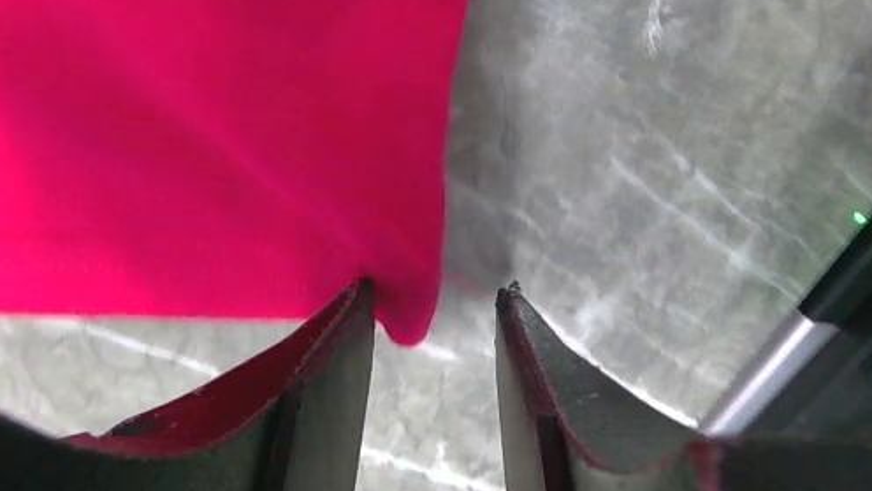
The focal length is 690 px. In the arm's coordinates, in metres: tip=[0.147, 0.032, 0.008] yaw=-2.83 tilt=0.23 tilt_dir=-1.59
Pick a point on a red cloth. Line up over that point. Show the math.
Red cloth: pixel (185, 4)
Going straight down, the gripper lands at: (433, 288)
Gap right in the picture ≈ -0.039 m
Gap up in the picture ≈ 0.064 m
Picture right, in the arm's axes = (cos(yaw), sin(yaw)) = (cos(-2.83), sin(-2.83)) = (-0.952, -0.307)
Picture up, in the arm's axes = (-sin(yaw), cos(yaw)) = (0.307, -0.952)
Move = gap right · picture right + gap up · picture up = -0.039 · (-0.952, -0.307) + 0.064 · (0.307, -0.952) = (0.057, -0.049) m
New position = tip + move = (0.147, 0.032) + (0.057, -0.049) = (0.204, -0.017) m
Distance to move = √(0.057² + (-0.049)²) = 0.075 m
Already lined up (within 0.02 m)? 0.075 ≥ 0.02, so no
